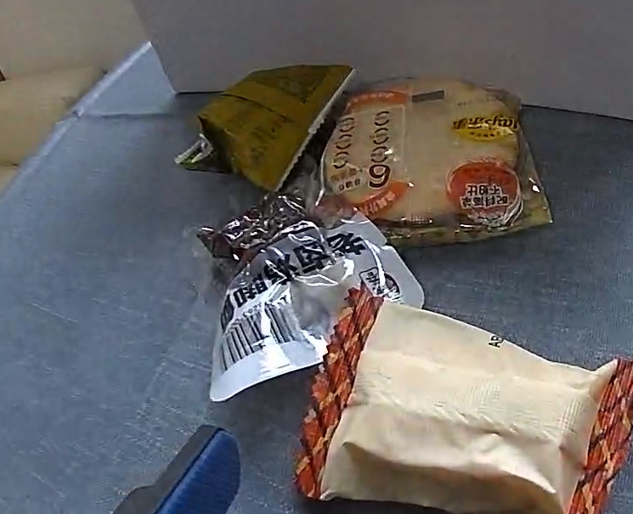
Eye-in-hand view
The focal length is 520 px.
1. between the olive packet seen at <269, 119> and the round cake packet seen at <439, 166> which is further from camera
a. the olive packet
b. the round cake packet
a. the olive packet
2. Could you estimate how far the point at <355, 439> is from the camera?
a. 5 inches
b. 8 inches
a. 5 inches
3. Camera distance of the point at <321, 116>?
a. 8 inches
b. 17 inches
a. 8 inches
